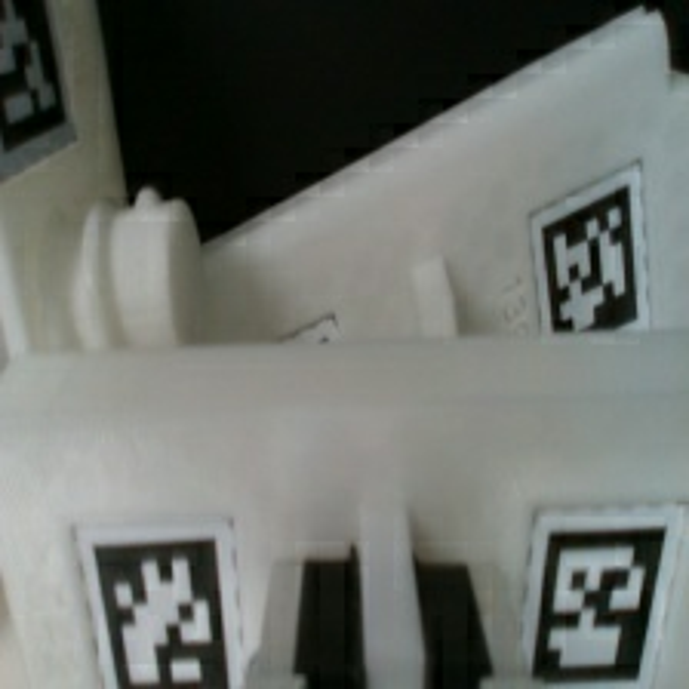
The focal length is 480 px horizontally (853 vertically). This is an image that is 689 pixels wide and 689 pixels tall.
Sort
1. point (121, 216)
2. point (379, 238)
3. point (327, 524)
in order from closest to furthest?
1. point (327, 524)
2. point (121, 216)
3. point (379, 238)

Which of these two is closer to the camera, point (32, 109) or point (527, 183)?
point (32, 109)

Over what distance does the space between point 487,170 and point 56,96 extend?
92mm

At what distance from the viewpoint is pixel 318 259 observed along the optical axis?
12.0cm

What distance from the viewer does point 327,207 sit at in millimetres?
118

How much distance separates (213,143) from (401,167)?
0.049m

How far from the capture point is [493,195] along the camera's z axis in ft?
0.377

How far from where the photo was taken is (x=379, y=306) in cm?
12.2

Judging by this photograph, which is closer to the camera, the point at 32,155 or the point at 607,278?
the point at 32,155

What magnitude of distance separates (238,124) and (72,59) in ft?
0.124

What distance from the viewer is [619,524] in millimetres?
73

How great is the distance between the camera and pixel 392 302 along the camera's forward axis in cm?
12.1

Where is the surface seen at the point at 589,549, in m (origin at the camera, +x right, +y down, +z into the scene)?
(0.036, 0.018, 0.074)

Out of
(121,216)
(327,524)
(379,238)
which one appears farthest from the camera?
(379,238)

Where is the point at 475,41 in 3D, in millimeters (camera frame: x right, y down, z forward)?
(31, -41, 119)

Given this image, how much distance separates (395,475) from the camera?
0.233ft

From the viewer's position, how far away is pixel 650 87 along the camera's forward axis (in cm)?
10.9

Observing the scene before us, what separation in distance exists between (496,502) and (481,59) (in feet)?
0.235

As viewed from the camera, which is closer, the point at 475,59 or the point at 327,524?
the point at 327,524

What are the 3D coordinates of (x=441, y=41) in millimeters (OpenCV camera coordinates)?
(23, -41, 119)

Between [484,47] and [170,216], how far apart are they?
0.077m

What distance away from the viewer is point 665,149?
11.2 cm

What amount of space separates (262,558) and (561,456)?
0.148ft
